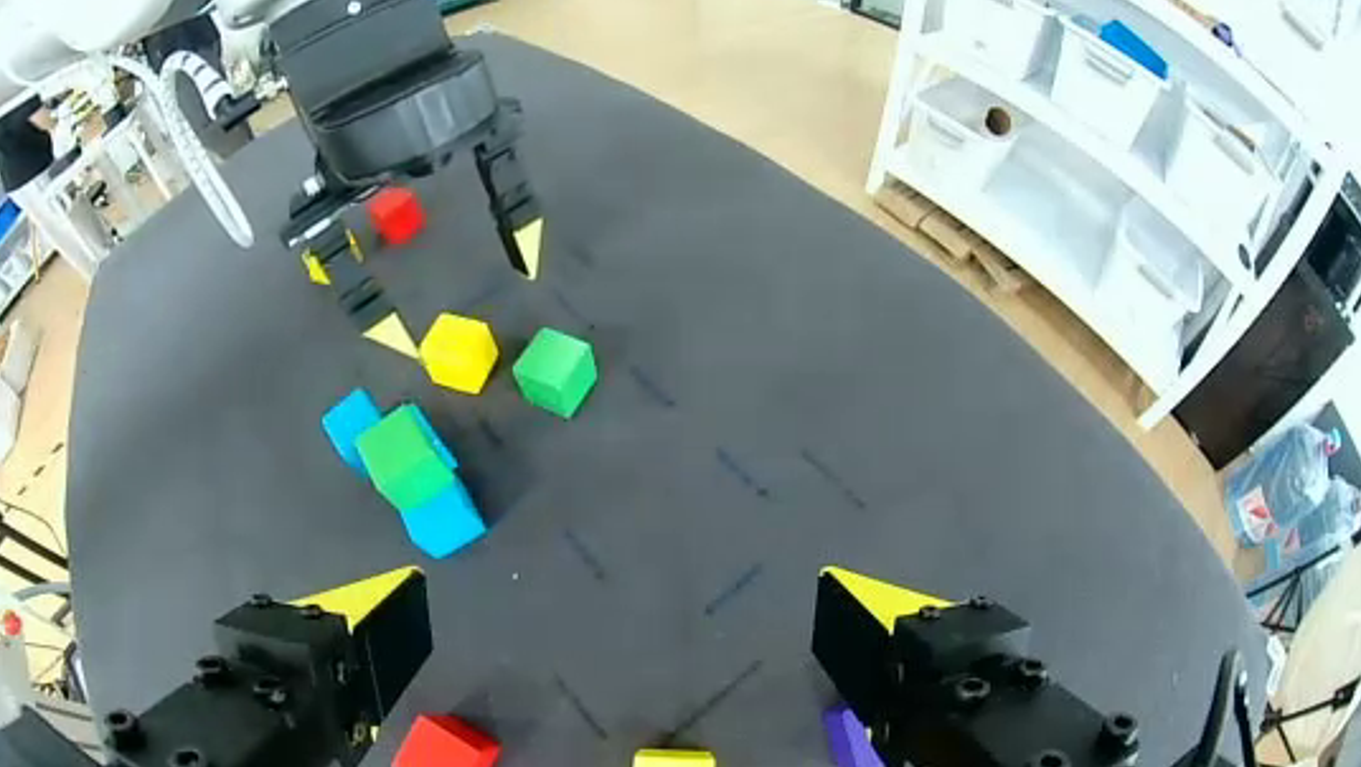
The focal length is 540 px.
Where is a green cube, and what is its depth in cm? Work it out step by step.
Position in the image: (554, 369)
Endpoints: (536, 402), (578, 338)
Size in pixels = √((578 - 536)² + (402 - 338)²) = 77 px
Physical size ≈ 3.9 cm
Depth = focal length · physical size / size in pixels = 540 · 3.9 / 77 = 27.4 cm
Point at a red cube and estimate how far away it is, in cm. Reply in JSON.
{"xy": [448, 760], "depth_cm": 16.3}
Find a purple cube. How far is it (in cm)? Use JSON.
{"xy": [846, 737], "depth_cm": 16.4}
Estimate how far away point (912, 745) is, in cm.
5.9
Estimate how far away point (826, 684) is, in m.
0.200
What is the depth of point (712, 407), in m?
0.282
